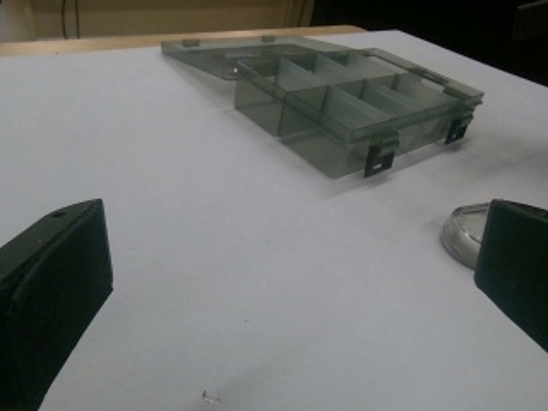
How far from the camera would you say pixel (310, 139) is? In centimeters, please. 27.2 centimeters.
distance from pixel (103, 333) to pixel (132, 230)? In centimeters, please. 6.2 centimeters.
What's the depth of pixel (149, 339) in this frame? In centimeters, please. 15.2 centimeters.
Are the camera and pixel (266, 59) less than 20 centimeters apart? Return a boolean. False
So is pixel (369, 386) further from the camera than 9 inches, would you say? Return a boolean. False
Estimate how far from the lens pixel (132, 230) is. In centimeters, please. 19.8 centimeters.
